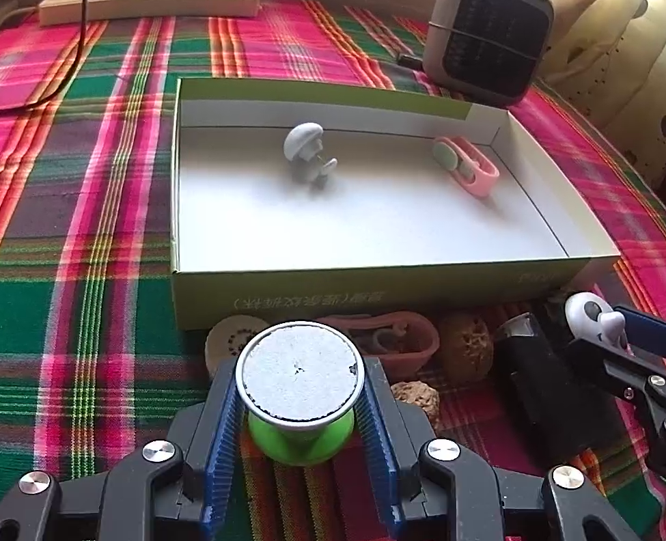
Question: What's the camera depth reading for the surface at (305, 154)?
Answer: 22.5 centimeters

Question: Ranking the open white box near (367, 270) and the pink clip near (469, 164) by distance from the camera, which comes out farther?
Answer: The pink clip

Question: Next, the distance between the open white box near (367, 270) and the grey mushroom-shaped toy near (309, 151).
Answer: 10.2 centimeters

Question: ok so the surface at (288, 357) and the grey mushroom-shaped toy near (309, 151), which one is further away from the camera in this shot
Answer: The grey mushroom-shaped toy near (309, 151)

